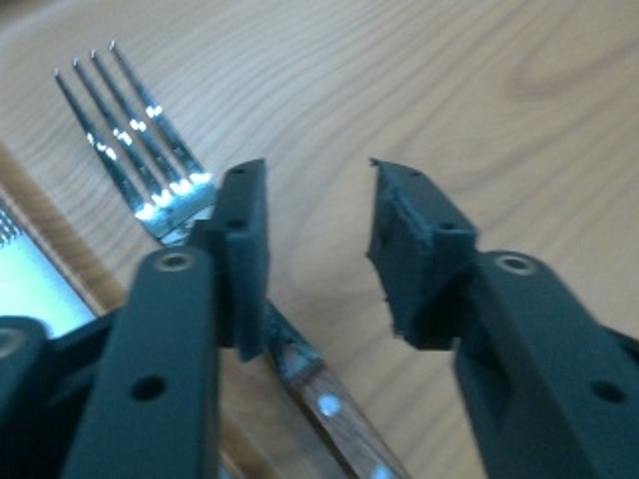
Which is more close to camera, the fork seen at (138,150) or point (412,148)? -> fork seen at (138,150)
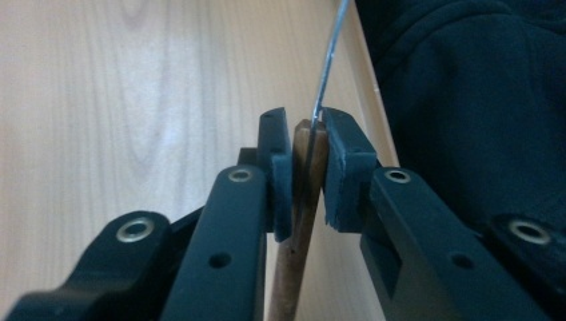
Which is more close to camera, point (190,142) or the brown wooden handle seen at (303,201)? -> brown wooden handle seen at (303,201)
